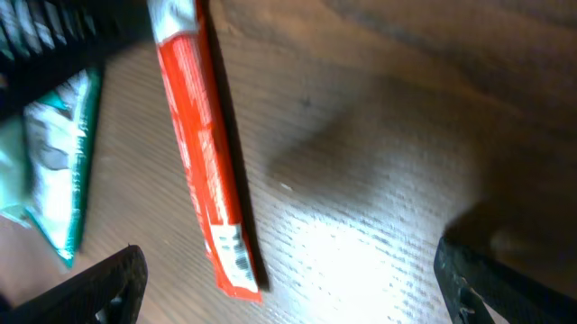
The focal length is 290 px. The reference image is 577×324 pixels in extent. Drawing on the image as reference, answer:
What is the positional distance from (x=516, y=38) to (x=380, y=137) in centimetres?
4.4

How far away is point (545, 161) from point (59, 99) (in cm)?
23.4

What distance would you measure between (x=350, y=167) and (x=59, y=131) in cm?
18.6

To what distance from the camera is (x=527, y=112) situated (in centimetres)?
7.7

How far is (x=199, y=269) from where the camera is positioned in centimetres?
16.0

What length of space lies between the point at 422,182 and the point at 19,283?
0.438 metres

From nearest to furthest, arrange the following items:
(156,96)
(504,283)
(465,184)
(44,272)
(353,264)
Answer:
(504,283), (465,184), (353,264), (156,96), (44,272)

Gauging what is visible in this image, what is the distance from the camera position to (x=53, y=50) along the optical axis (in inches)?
4.72

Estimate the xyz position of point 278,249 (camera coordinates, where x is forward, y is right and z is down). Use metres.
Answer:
(0.130, -0.003, 0.040)

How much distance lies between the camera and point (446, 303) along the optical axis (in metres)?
0.090

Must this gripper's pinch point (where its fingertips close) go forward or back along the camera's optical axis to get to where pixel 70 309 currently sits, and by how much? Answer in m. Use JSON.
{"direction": "back", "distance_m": 0.031}

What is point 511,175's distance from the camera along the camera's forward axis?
8.2 centimetres

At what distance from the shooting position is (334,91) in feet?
0.337

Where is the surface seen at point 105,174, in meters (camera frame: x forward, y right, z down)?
(0.191, -0.119, 0.009)

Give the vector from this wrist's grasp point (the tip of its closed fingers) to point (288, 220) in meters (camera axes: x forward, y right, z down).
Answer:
(0.029, 0.001, -0.010)

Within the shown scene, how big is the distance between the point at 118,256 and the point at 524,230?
0.381 ft

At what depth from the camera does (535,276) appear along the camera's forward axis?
8.4 centimetres

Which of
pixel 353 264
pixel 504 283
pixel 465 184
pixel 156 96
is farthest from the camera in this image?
pixel 156 96

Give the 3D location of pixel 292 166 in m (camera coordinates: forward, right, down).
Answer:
(0.117, 0.003, 0.002)

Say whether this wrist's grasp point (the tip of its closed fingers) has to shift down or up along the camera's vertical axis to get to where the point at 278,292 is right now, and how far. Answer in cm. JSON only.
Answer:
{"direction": "down", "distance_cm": 2.6}

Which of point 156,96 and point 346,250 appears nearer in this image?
point 346,250

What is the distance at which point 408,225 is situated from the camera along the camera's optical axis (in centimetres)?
9.9

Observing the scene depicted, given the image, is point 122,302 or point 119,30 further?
point 119,30

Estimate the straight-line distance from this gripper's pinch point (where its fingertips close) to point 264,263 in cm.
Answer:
4.4

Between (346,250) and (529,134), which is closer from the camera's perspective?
(529,134)

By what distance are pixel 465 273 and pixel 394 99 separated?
2.15 inches

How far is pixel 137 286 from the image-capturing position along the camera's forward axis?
0.091 metres
